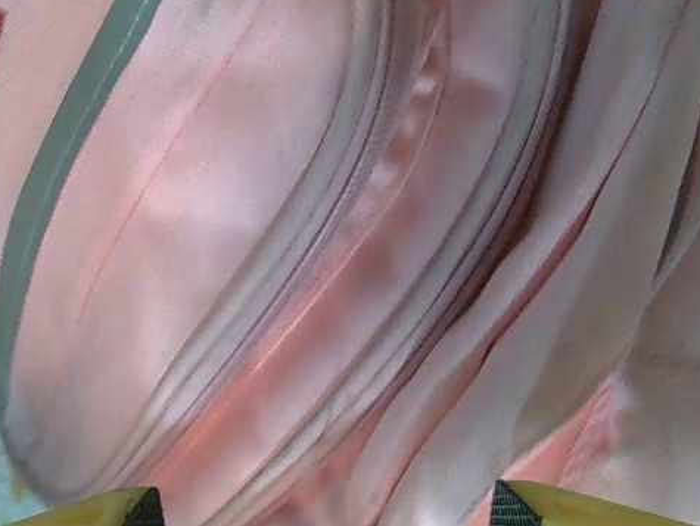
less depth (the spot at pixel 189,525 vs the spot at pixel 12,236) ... The spot at pixel 189,525
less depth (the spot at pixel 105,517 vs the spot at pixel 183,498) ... The spot at pixel 105,517
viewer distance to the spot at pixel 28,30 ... 17.3cm
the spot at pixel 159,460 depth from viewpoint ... 16.4cm
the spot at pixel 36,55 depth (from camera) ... 17.2cm
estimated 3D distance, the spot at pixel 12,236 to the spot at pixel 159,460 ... 9.0cm
